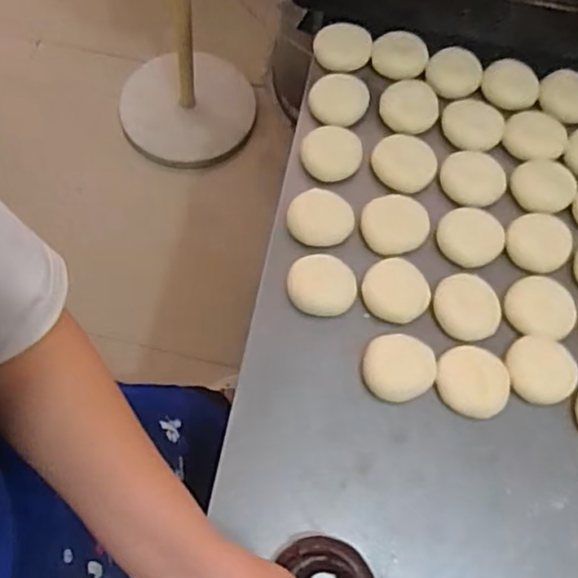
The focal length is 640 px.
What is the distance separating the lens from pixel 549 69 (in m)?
0.802

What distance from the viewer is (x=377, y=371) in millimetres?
620

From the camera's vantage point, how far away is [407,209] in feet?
2.238

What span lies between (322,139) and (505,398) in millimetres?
333

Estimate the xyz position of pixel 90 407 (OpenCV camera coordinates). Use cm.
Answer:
(-12.7, 7.6, 39.4)

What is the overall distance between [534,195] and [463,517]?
13.95 inches

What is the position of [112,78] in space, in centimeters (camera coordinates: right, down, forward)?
(-48.8, -57.9, 174.2)

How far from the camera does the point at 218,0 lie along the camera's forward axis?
1581 millimetres

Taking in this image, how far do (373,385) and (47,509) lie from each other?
1.051ft

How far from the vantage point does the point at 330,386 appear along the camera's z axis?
0.614m

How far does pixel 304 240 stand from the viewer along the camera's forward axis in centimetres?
67.9

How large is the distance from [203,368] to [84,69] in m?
0.931

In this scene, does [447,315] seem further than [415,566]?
Yes

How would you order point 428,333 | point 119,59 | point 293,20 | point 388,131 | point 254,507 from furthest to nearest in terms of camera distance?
1. point 119,59
2. point 293,20
3. point 388,131
4. point 428,333
5. point 254,507

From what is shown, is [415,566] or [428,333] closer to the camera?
[415,566]

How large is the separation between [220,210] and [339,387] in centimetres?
136.6

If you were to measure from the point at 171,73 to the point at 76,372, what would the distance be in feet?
4.874

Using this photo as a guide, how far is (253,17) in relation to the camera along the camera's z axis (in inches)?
61.89

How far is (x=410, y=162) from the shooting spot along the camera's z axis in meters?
0.730

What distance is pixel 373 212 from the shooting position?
2.252ft

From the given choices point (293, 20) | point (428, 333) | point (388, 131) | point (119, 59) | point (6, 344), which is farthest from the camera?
point (119, 59)

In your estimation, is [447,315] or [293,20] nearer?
[447,315]

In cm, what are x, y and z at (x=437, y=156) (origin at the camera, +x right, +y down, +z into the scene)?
(16.4, -14.8, 74.6)
